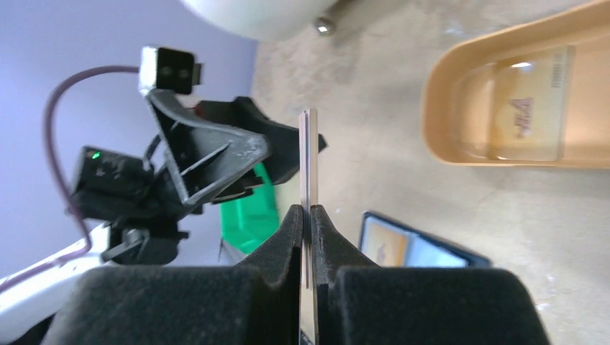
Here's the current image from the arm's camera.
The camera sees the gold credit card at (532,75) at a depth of 24.7 cm.
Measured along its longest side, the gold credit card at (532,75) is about 8.6 cm.
